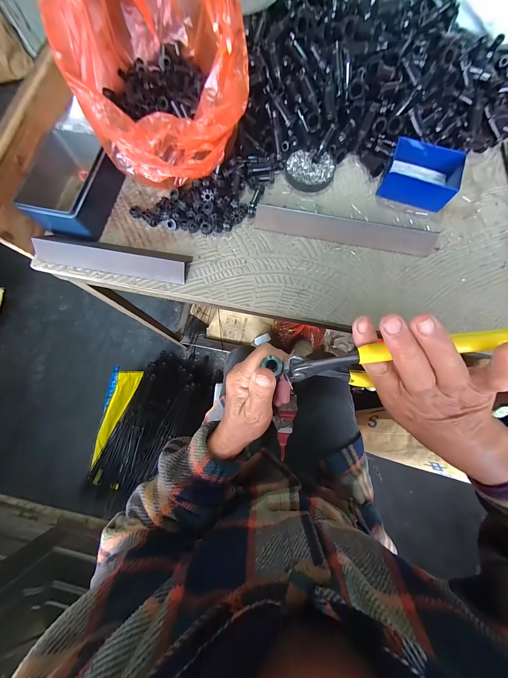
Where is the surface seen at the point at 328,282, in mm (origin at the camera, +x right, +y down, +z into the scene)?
(119, -90, 377)

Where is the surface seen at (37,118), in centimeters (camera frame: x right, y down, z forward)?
(-32.5, -33.1, 35.7)

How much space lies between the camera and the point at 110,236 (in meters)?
0.400

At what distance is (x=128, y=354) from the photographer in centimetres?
121.3

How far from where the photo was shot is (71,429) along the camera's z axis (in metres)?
1.271

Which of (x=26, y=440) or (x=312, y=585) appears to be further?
(x=26, y=440)

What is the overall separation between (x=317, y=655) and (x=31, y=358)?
165.3cm

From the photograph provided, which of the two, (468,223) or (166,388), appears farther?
(166,388)

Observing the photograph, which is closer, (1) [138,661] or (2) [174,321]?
(1) [138,661]

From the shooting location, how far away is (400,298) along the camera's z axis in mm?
370

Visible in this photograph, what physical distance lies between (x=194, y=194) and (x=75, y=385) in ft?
4.177

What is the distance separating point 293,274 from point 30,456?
174.4 cm

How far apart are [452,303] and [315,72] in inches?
17.43

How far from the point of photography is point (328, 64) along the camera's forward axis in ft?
1.259

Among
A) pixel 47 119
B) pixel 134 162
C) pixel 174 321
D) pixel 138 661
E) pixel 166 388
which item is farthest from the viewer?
pixel 174 321

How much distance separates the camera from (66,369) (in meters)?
1.261

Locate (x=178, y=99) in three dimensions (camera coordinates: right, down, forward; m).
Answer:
(-0.120, -0.382, 0.380)

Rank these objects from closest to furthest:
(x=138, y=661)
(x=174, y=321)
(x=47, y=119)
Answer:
(x=138, y=661) → (x=47, y=119) → (x=174, y=321)

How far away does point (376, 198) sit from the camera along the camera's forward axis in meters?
0.415

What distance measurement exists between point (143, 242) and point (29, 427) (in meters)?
1.515

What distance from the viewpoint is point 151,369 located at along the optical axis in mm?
1104

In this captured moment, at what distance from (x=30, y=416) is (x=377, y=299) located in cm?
173.2

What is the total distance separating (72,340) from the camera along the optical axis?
1.272 meters
